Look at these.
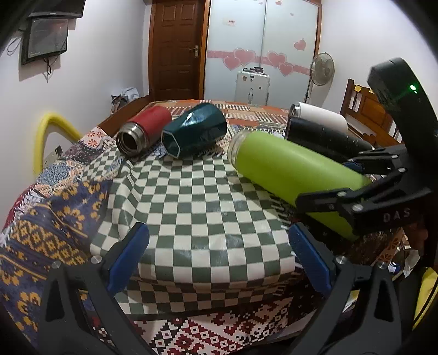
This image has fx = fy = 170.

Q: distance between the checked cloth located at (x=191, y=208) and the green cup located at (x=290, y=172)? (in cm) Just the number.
10.6
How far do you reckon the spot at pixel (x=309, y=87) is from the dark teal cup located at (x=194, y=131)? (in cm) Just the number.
214.7
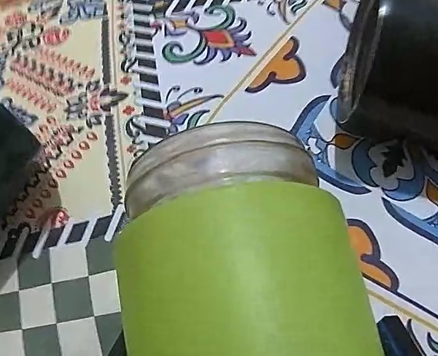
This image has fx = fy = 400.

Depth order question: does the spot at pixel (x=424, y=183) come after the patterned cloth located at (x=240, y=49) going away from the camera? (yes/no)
No
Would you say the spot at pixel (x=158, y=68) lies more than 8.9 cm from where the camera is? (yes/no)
Yes
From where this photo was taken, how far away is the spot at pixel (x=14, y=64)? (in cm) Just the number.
18.7
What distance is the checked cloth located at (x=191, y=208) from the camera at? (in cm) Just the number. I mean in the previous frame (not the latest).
17.0
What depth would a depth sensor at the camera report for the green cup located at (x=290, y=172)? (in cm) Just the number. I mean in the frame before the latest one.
15.6
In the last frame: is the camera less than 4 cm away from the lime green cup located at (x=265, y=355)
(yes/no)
No
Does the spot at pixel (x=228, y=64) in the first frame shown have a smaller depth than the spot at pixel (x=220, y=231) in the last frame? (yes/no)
No
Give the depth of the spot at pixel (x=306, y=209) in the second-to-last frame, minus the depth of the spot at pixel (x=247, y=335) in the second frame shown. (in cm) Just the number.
6.1
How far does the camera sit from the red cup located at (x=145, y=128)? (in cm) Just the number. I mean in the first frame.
22.8
